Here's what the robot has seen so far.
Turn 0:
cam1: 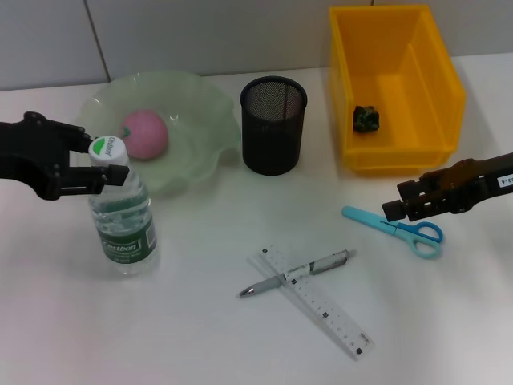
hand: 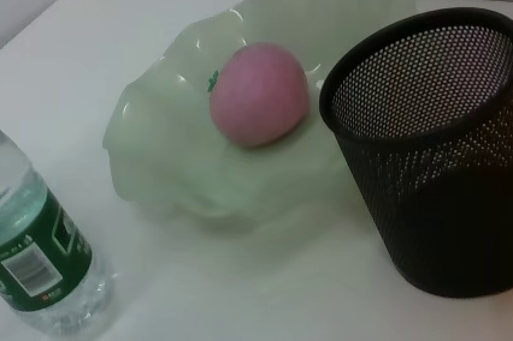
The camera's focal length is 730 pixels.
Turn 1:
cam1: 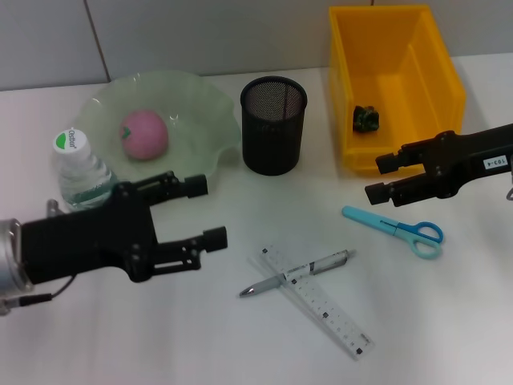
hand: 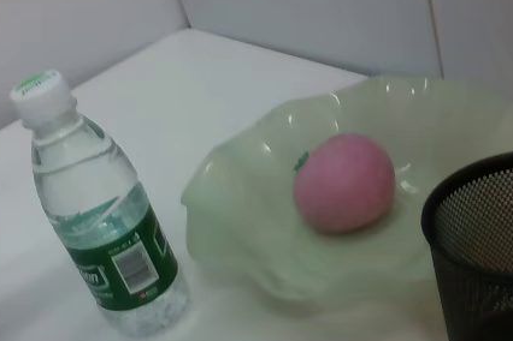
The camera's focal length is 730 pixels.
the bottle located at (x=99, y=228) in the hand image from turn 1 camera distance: 16.5 inches
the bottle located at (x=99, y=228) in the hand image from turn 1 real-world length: 7.0 inches
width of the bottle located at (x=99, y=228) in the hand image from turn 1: 2.3 inches
